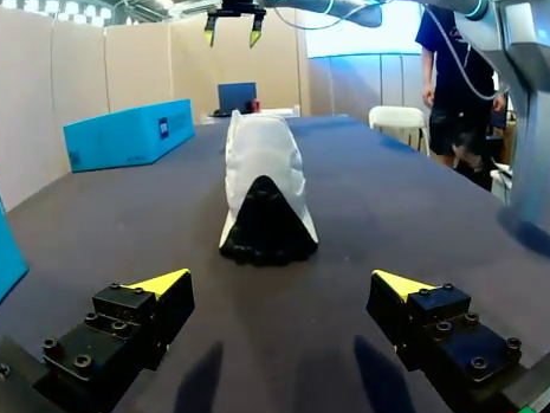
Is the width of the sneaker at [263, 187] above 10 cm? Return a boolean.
false

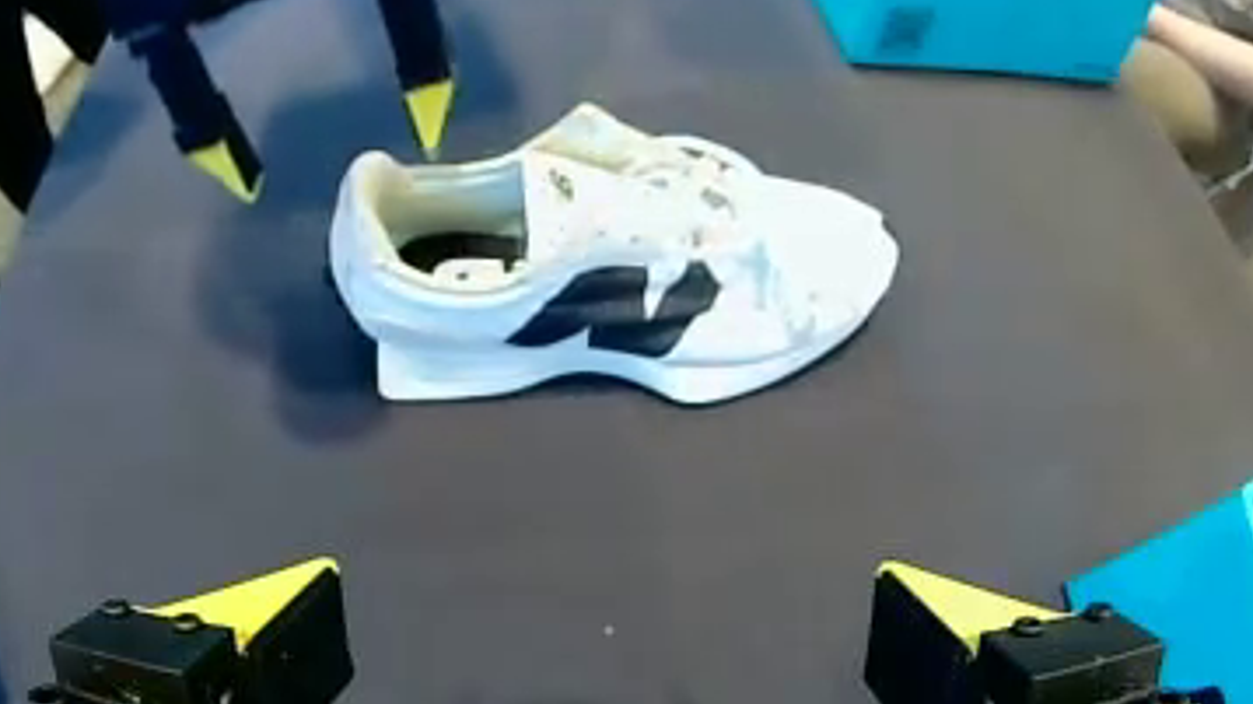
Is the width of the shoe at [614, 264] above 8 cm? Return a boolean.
true

